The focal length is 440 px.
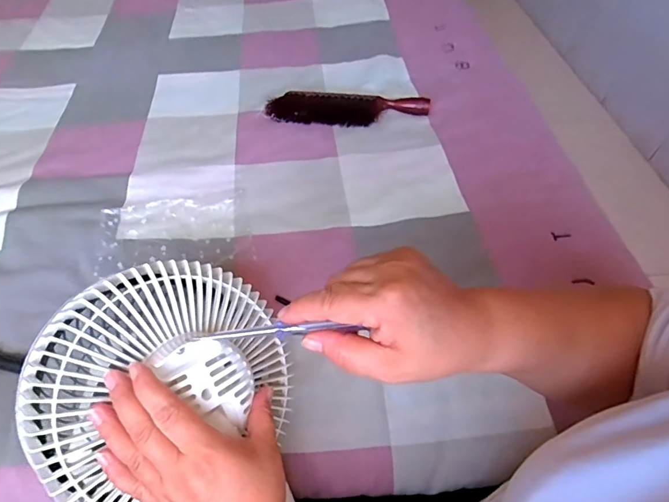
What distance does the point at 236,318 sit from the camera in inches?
15.03

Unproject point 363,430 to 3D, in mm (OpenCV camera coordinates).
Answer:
(28, 182, 454)

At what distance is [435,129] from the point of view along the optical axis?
76.9 centimetres

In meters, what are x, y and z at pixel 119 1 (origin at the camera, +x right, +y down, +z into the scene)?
(-0.548, -0.635, 1.090)

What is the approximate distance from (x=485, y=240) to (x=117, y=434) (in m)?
0.489

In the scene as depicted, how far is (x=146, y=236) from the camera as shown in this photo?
2.003 feet

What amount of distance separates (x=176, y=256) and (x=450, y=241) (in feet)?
1.203

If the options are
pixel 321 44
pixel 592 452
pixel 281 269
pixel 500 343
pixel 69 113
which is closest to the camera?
pixel 592 452

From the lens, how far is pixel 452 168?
2.311ft

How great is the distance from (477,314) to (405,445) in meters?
0.227

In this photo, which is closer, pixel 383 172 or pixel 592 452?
pixel 592 452

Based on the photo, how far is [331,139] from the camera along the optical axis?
743 mm

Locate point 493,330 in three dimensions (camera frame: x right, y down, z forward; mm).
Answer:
(101, 51, 294)

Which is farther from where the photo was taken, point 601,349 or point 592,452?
point 601,349

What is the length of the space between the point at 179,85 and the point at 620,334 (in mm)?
818

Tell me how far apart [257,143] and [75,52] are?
52.9cm

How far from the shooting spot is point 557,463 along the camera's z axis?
25.3 centimetres

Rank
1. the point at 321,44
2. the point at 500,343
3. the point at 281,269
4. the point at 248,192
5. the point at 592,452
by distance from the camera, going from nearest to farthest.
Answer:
1. the point at 592,452
2. the point at 500,343
3. the point at 281,269
4. the point at 248,192
5. the point at 321,44

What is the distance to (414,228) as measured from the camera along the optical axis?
619 millimetres

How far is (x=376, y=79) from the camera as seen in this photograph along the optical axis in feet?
2.859

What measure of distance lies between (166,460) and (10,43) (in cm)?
109.5

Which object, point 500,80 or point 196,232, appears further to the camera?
point 500,80

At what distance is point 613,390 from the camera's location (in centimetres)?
33.7
